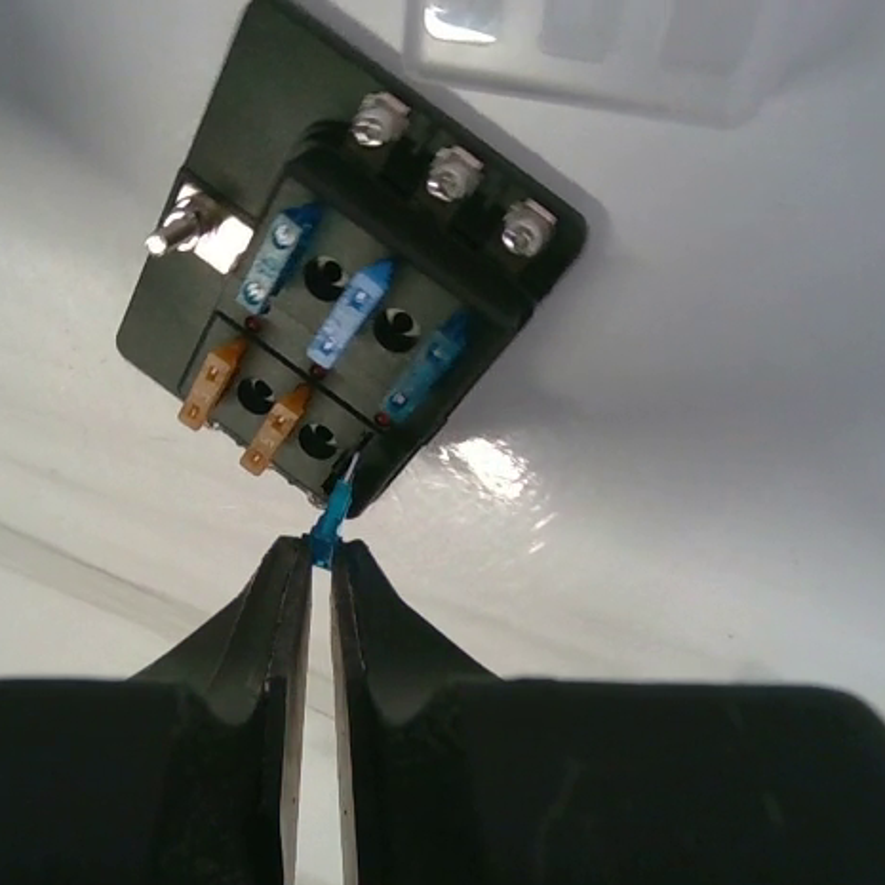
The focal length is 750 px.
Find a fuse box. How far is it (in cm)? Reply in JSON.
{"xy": [349, 286], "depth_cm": 13.0}
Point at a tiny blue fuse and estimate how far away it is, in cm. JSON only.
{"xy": [330, 518], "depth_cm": 14.2}
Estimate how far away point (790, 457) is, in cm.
13.2
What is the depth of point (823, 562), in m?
0.14
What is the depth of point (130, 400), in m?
0.19
